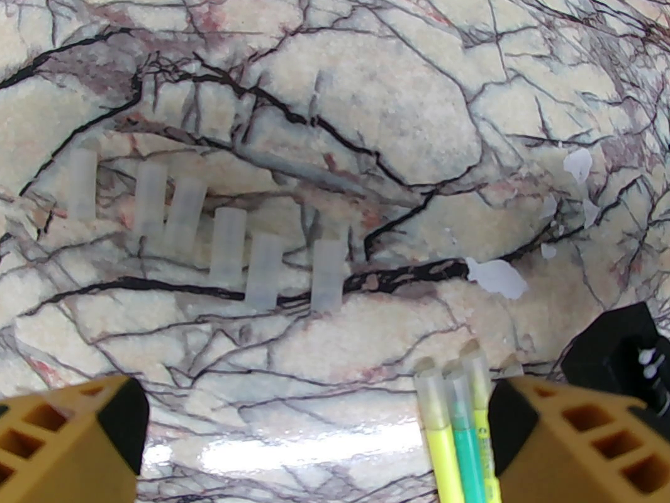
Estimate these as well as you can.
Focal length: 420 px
With the gripper as reference, the pen cap seen at [428, 382] sits to the right.
Along the gripper's pointing direction, the pen cap seen at [428, 382] lies ahead of the fingertips by 8 cm.
The forward offset of the translucent whitish plastic cap seen at [475, 364] from the gripper's fingertips along the gripper's axis is 8 cm.
